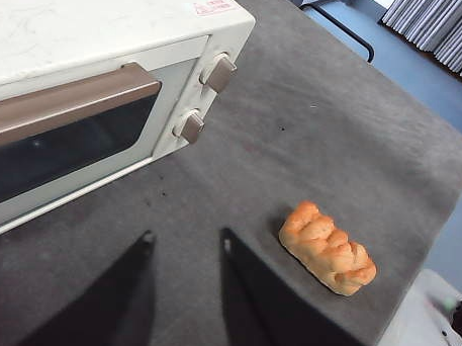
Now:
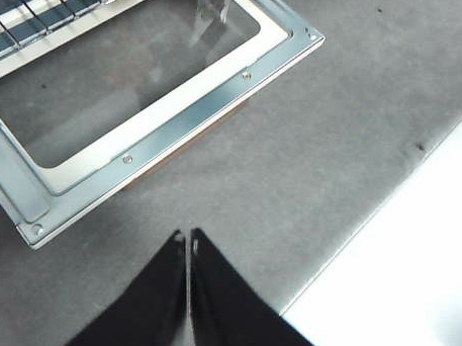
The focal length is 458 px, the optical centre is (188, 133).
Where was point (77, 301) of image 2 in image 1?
out of view
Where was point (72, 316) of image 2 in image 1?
out of view
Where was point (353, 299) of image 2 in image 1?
out of view
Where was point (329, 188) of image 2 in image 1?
out of view
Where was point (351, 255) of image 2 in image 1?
out of view
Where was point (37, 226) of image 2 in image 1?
out of view
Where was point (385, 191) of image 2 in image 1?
out of view
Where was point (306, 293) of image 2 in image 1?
out of view
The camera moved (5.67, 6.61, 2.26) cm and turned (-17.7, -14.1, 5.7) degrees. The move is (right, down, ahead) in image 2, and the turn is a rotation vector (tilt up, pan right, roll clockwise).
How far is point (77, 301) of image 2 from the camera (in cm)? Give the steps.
Same point in image 1: out of view, so can't triangulate
Depth by eye ≈ 31.5 cm
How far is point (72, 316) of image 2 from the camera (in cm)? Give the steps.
Same point in image 1: out of view, so can't triangulate
Depth by eye ≈ 31.1 cm
